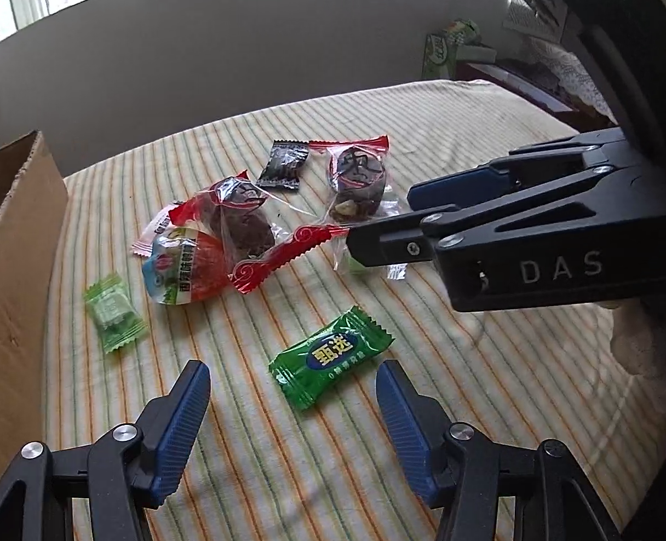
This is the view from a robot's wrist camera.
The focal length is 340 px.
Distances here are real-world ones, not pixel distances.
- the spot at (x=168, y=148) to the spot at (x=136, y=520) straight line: 266 millimetres.
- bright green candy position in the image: (x=331, y=356)
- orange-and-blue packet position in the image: (x=185, y=266)
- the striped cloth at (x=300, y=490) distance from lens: 97 millimetres.
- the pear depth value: Not in this picture.
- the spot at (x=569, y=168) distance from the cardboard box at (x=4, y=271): 247 millimetres.
